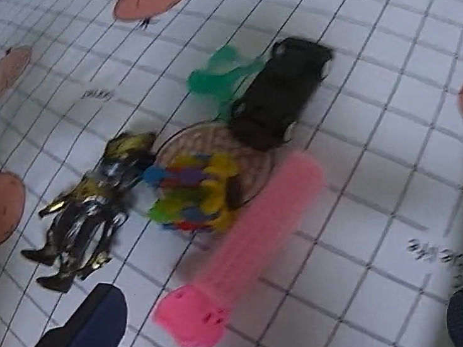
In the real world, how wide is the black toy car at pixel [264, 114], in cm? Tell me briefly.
3.3 centimetres or so.
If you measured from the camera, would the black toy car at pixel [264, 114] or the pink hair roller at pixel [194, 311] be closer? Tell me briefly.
Pretty sure it's the pink hair roller.
